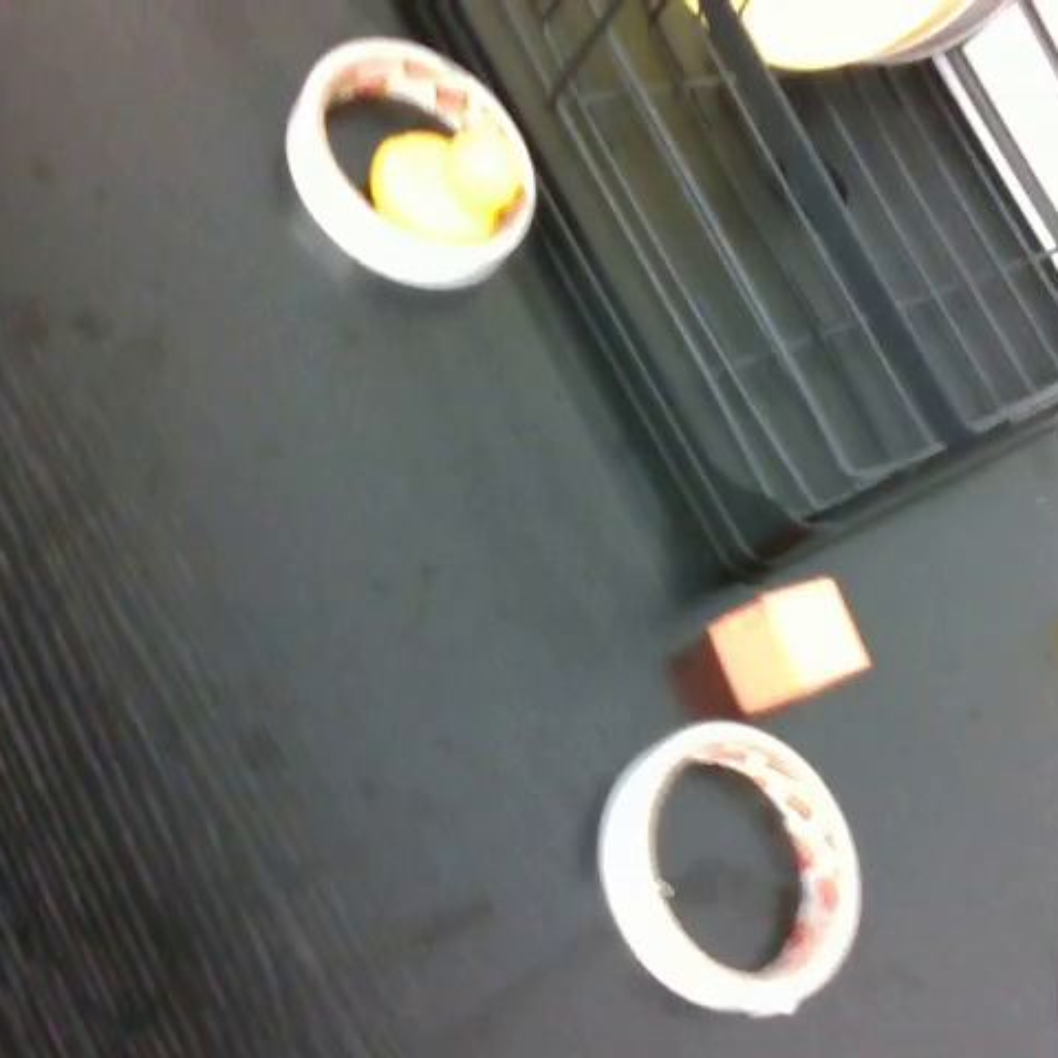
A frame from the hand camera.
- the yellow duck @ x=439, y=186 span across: 55 mm
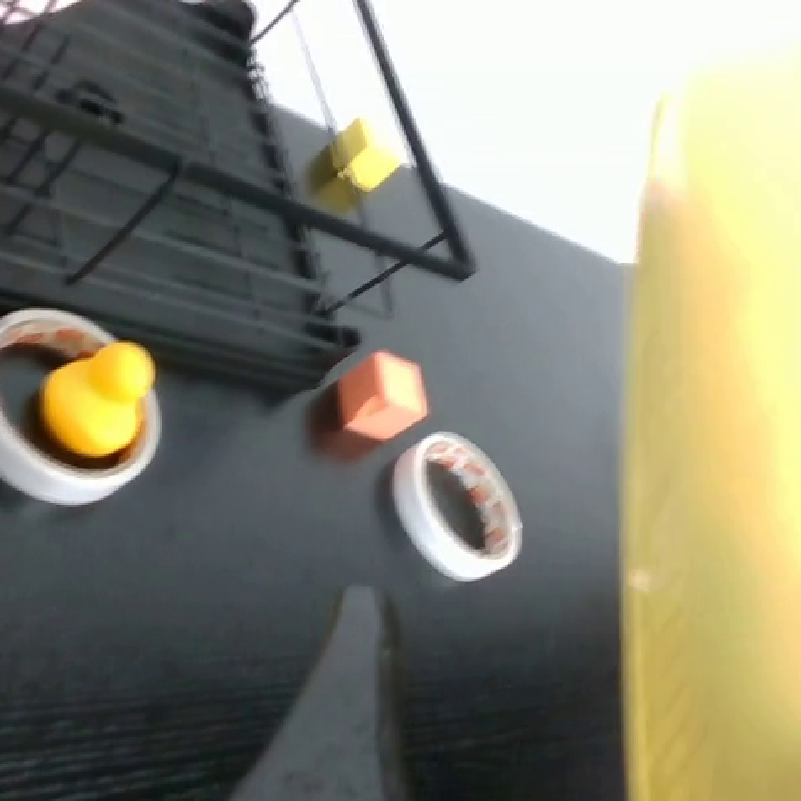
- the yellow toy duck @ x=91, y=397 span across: 53 mm
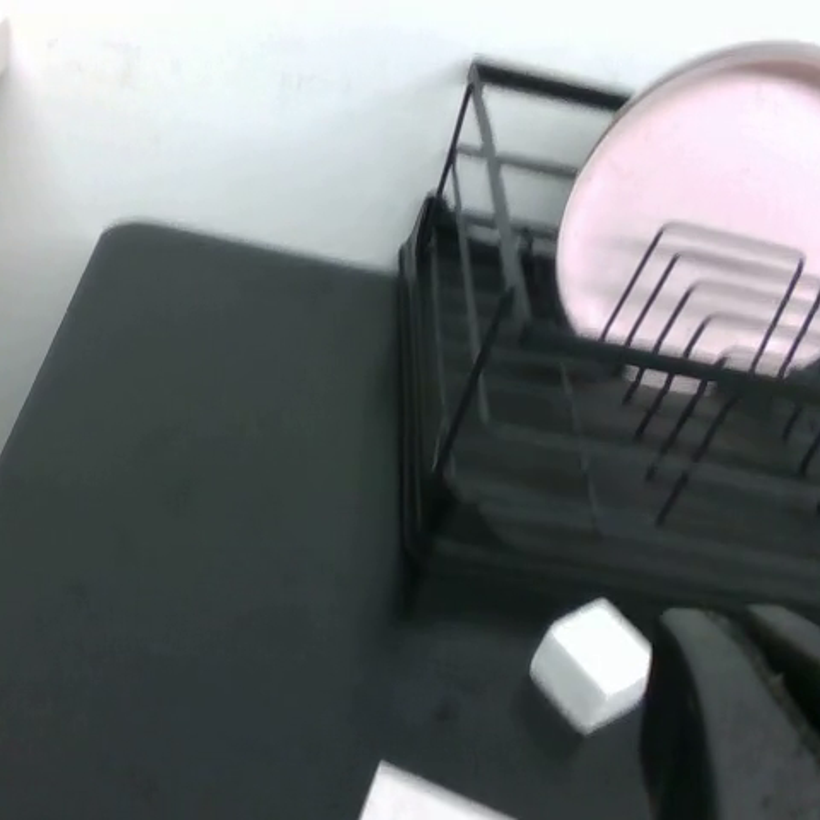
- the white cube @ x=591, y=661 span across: 47 mm
